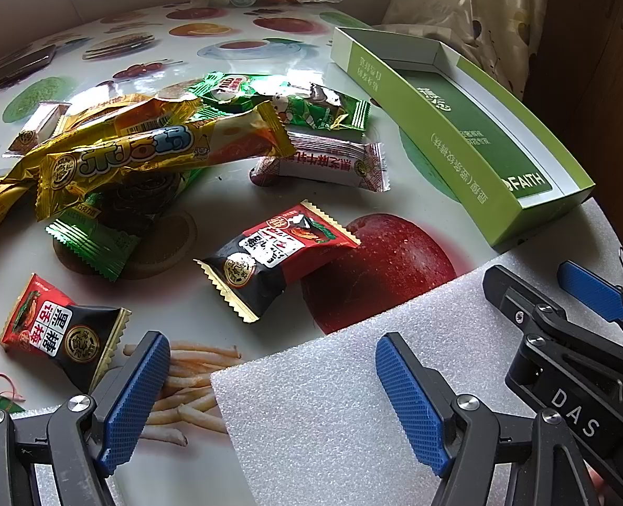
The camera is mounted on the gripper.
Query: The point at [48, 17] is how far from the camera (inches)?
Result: 12.2 inches
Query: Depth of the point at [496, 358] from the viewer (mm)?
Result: 130 millimeters
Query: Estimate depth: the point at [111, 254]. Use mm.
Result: 123 millimeters
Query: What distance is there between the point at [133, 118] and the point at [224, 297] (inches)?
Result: 4.0 inches
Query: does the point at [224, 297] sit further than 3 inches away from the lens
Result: yes
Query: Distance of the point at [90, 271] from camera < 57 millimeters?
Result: no
